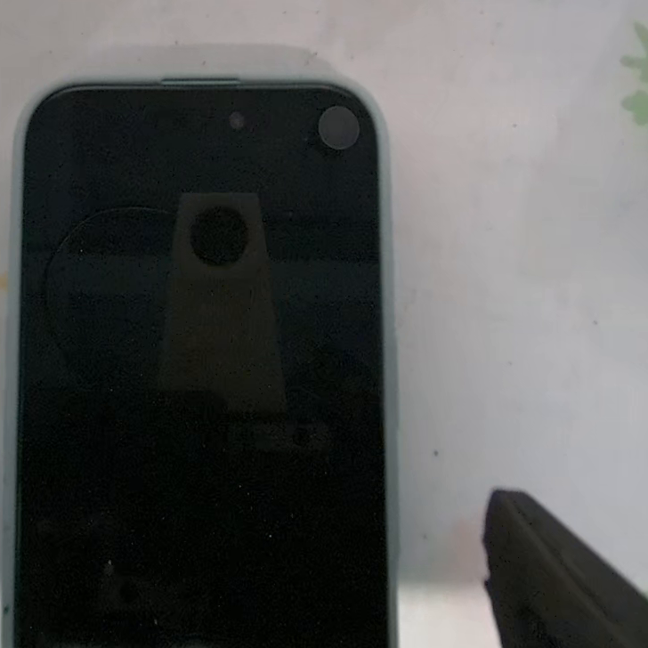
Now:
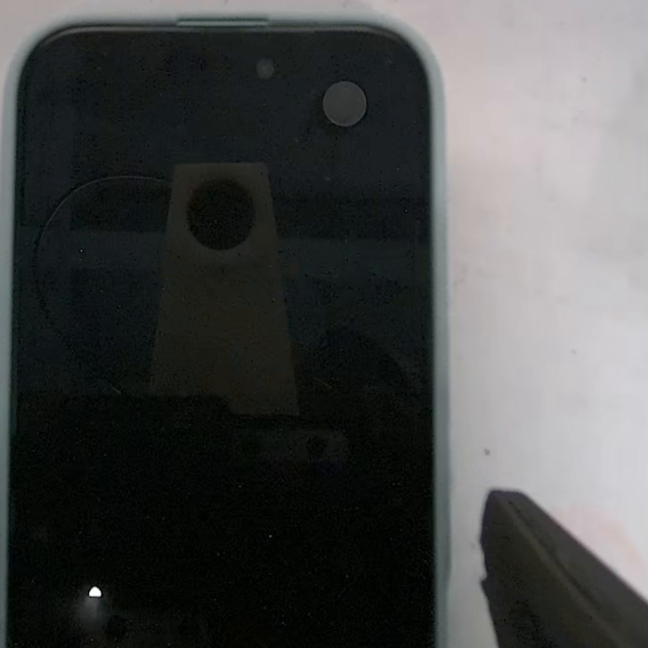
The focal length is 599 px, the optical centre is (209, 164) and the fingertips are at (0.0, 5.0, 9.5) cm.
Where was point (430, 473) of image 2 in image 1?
[382, 468]
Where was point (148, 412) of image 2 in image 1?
[149, 410]
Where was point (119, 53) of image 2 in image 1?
[112, 108]
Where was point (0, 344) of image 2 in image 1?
[8, 360]
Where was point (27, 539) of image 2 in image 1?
[32, 531]
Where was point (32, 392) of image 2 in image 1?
[39, 398]
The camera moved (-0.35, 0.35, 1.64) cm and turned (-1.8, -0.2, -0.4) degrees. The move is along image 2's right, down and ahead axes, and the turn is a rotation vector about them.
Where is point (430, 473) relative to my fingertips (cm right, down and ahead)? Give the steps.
Match in image 1: (382, 468)
Lens distortion: small
Corrected for the turn = (382, 468) rotated by (1.8, 0.2, 0.4) degrees = (380, 446)
Shift in x = 380 - 430 = -50 px
Pixels from centre = 380 - 209 = 171 px
Depth = (focal length * move right - pixels from centre * move ahead) / shift = (599 * (-0.35) - 171 * 1.64) / (-50) = (-209.65 - 280.44) / (-50) = -490.09 / (-50) = 9.8 cm
Right of the camera: about 3.6 cm
Down from the camera: about 4.7 cm
Offset = (right, down, depth) - fingertips = (3.6, 4.7, 9.8) - (0.0, 5.0, 9.5) = (3.6, -0.3, 0.3) cm
Would the fingertips close on that exact spot? maybe
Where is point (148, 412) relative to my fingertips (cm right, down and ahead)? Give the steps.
Match in image 1: (149, 410)
Lens distortion: small, but non-square pixels can throw off triangulation
Estimated depth: about 9.8 cm
Right of the camera: about -1.0 cm
Down from the camera: about 3.8 cm
Offset = (right, down, depth) - fingertips = (-1.0, 3.8, 9.8) - (0.0, 5.0, 9.5) = (-1.0, -1.2, 0.3) cm
Would the fingertips close on that exact spot? maybe
